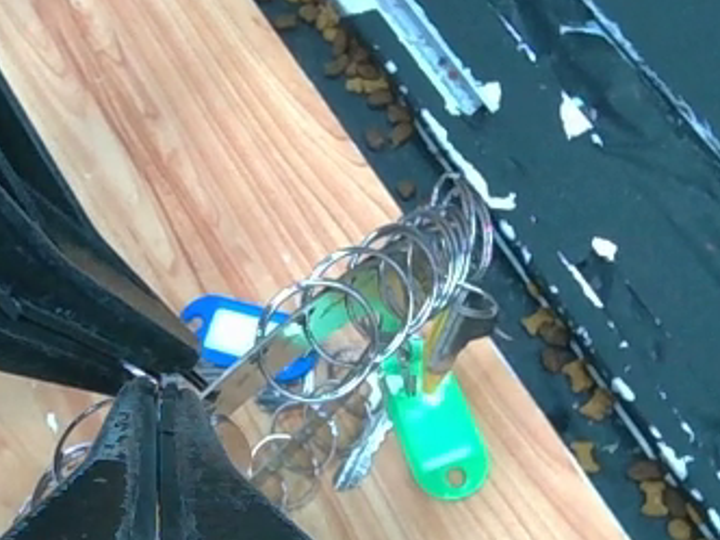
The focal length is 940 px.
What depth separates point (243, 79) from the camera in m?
0.338

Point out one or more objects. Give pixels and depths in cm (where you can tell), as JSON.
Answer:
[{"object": "green-tagged key", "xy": [436, 436], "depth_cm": 28.1}, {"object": "blue-tagged key", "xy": [224, 337]}]

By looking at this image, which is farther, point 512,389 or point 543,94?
point 543,94

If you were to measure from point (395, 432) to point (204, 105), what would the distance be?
13.6 cm

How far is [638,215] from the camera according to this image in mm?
302

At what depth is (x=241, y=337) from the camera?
1.001 ft

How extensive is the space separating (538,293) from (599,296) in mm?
22

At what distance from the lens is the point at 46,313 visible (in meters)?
0.132

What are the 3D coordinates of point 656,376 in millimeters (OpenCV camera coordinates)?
(82, 31, 287)

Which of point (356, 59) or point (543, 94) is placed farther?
point (356, 59)

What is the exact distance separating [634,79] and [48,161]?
21.1cm

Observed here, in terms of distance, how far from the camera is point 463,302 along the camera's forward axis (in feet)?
0.668

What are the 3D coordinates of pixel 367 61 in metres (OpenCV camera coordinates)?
(0.001, -0.076, 0.351)

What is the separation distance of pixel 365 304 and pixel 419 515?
0.404 ft

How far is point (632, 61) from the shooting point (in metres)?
0.315

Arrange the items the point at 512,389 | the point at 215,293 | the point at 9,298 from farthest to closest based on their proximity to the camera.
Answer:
the point at 215,293 > the point at 512,389 > the point at 9,298

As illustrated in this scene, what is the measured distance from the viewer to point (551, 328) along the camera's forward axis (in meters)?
0.311

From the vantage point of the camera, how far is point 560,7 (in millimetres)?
326
